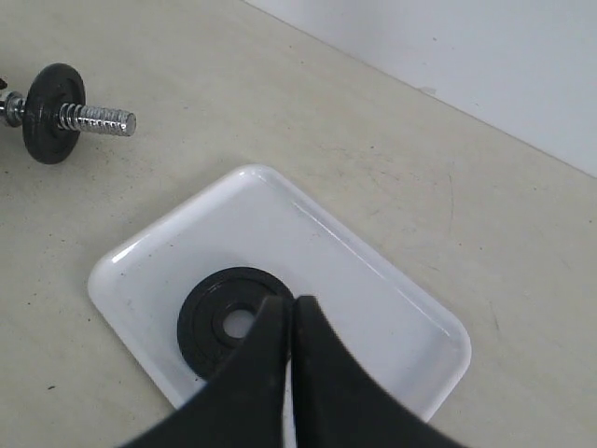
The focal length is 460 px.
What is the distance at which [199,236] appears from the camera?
0.412 meters

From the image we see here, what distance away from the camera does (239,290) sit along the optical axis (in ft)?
1.208

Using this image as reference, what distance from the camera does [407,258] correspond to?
41.1 centimetres

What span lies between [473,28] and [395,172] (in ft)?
0.532

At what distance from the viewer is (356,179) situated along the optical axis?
46.6 cm

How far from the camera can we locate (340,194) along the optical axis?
45.3cm

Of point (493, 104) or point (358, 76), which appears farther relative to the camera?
point (358, 76)

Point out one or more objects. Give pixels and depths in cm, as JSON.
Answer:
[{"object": "white tray", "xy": [373, 309], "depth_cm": 37.7}, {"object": "dumbbell bar", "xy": [93, 118], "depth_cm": 41.8}, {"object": "black plate", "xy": [210, 328], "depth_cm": 34.9}]

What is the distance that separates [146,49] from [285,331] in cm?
56.6

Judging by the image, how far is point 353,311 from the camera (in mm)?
375

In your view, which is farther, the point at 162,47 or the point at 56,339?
the point at 162,47

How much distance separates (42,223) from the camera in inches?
16.29

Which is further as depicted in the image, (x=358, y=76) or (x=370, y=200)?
(x=358, y=76)

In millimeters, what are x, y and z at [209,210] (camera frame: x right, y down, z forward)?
(-82, 4, 429)

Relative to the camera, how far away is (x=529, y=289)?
1.306 ft

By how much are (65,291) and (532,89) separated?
1.542 feet

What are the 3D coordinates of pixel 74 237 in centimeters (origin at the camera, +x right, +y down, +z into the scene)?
(-19.6, 2.8, 40.7)

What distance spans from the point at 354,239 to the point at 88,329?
22.9cm
